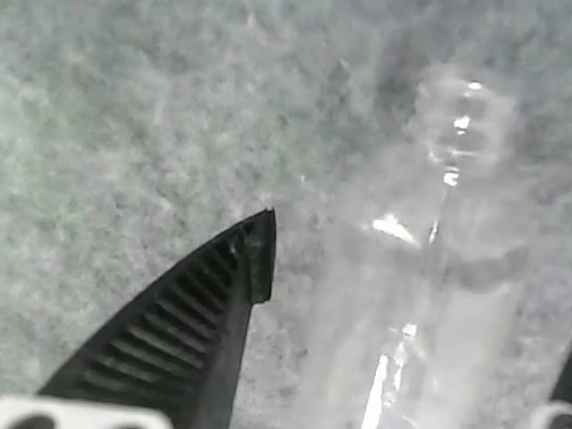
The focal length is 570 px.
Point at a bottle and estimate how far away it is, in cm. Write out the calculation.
Position in the image: (425, 252)
Endpoints: (326, 244), (519, 280)
Apparent size = sqrt((519 - 326)^2 + (280 - 244)^2) = 196 px
True size: about 5.1 cm
Depth = focal length * true size / apparent size = 570 * 5.1 / 196 = 14.8 cm
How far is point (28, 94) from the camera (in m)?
0.137
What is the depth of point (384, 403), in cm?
16.8
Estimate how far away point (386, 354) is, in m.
0.161
